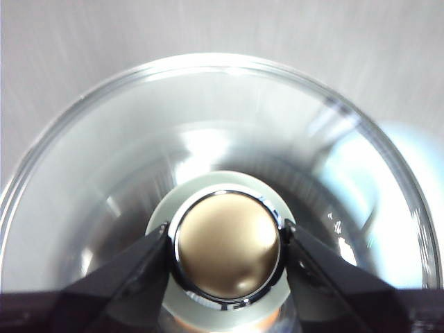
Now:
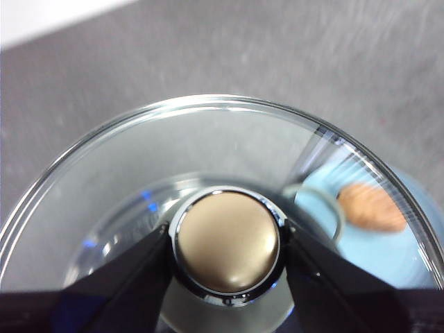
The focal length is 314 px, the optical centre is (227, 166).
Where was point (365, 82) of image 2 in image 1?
[414, 42]
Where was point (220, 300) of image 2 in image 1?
moved
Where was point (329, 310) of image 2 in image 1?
on the gripper
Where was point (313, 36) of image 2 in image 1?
out of view
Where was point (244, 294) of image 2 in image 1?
moved
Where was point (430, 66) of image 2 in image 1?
out of view
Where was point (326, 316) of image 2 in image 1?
on the gripper
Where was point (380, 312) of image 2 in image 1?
on the gripper
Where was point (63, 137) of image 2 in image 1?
[65, 72]
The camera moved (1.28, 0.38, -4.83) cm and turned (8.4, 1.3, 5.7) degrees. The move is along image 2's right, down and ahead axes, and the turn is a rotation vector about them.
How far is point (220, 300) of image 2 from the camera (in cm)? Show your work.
Same point in image 1: it moved, so can't triangulate
Depth by eye ≈ 9.9 cm
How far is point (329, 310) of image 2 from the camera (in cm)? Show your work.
Same point in image 1: it moves with the camera, so can't triangulate
Depth by eye ≈ 8.3 cm
